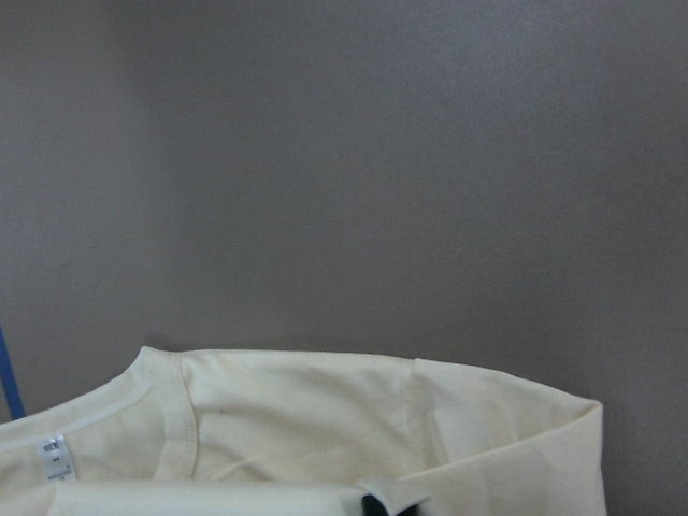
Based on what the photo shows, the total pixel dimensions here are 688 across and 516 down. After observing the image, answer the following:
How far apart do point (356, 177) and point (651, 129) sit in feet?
0.40

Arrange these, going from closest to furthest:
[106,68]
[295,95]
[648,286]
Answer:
[648,286] < [295,95] < [106,68]

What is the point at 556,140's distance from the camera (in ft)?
0.67

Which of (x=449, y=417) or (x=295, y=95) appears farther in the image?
(x=295, y=95)

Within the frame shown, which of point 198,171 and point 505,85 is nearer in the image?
point 505,85

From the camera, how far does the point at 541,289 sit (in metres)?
0.20

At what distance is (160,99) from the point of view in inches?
10.02

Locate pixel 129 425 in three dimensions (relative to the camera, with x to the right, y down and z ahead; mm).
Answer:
(-111, 87, 255)

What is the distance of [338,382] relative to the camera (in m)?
0.22

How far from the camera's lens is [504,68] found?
0.21 m

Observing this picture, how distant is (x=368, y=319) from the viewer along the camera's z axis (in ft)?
0.73

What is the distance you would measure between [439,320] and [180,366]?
12.9cm

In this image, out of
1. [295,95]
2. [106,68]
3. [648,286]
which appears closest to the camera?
[648,286]

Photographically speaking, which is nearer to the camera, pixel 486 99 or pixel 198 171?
pixel 486 99

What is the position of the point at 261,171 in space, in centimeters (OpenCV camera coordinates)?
(-4.0, -4.1, 23.9)

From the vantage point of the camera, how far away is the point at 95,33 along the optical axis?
26.5 cm

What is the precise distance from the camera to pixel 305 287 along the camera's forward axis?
23.2 centimetres

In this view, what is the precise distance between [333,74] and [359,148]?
3.7cm

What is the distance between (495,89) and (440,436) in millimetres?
147

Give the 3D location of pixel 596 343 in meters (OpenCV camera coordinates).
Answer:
(0.101, 0.035, 0.200)

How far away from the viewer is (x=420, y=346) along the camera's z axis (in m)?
0.22

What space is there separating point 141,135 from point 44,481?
0.637 feet
